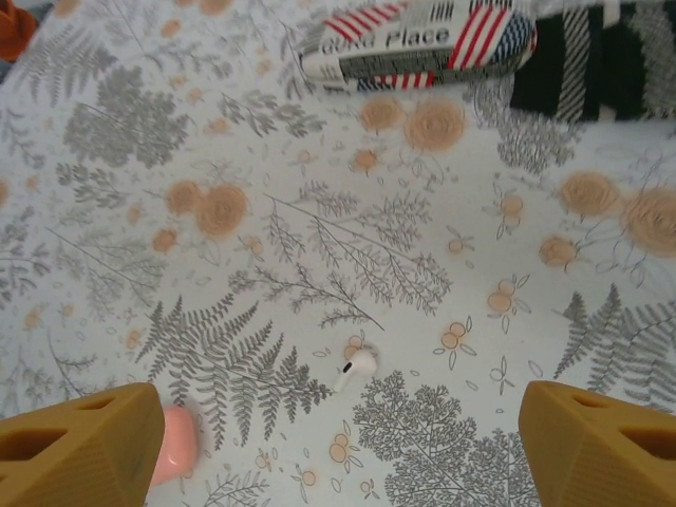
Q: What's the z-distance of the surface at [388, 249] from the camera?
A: 27.6 centimetres
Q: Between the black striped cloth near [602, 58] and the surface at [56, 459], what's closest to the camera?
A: the surface at [56, 459]
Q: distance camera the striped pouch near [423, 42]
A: 26.8 centimetres
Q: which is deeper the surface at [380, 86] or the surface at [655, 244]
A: the surface at [380, 86]
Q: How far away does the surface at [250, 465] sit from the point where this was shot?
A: 26.8 centimetres
